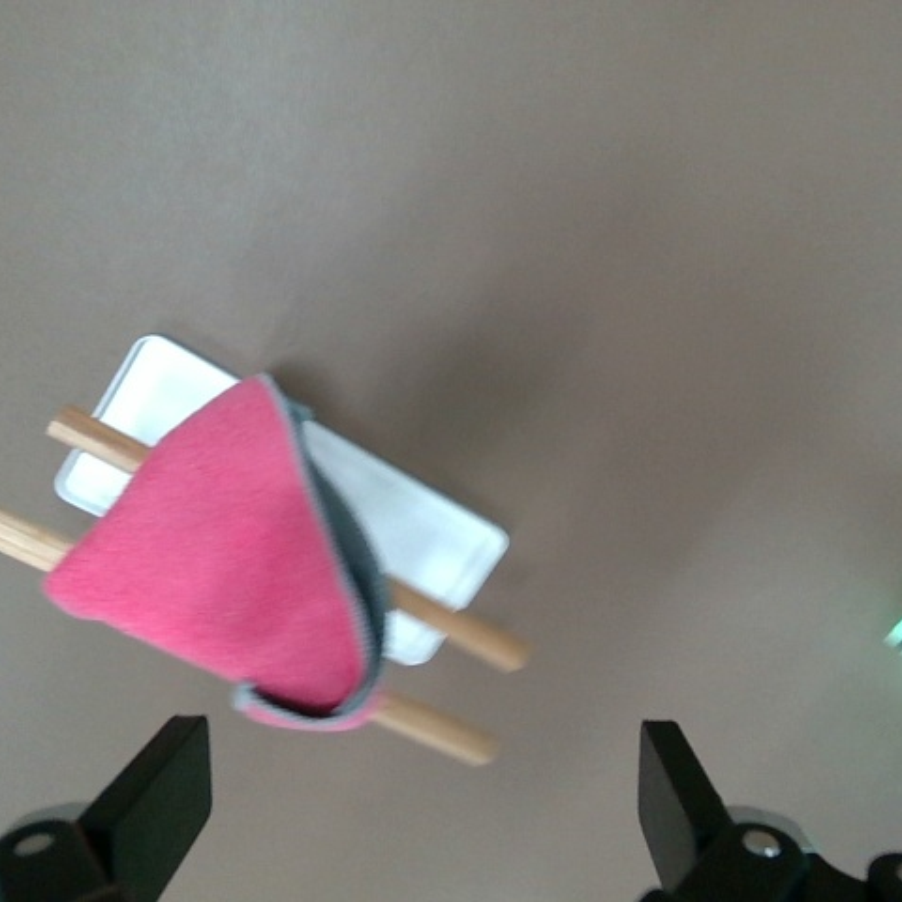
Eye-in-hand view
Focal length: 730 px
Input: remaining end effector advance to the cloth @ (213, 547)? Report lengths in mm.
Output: around 137 mm
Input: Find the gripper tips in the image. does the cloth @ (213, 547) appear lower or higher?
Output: higher
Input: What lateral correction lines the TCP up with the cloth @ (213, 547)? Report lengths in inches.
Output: left by 3.8 in
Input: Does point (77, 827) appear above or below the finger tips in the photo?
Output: below
